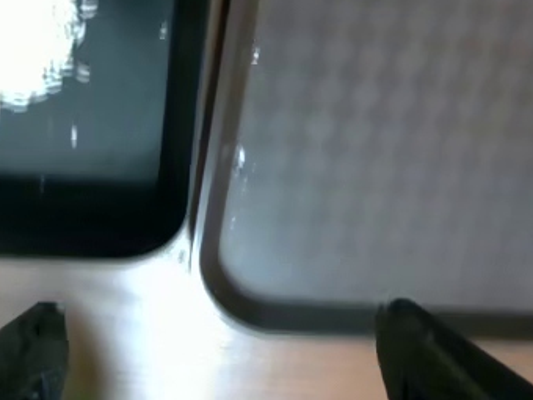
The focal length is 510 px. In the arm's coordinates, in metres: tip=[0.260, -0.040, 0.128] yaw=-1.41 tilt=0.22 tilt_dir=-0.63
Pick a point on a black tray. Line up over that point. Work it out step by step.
Black tray: pixel (32, 195)
Spot straight below the gripper: (169, 138)
Gap right in the image ≈ -0.060 m
Gap up in the image ≈ -0.027 m
Image right, in the arm's axes = (cos(yaw), sin(yaw)) = (cos(-1.41), sin(-1.41)) = (0.160, -0.987)
Image up, in the arm's axes = (-sin(yaw), cos(yaw)) = (0.987, 0.160)
Move = gap right × image right + gap up × image up = -0.060 × (0.160, -0.987) + (-0.027) × (0.987, 0.160) = (-0.036, 0.055) m
Target = tip + move = (0.260, -0.040) + (-0.036, 0.055) = (0.224, 0.015) m
Length of the move = √((-0.036)² + 0.055²) = 0.066 m
Lined up to begin with (within 0.02 m)? 0.066 ≥ 0.02, so no
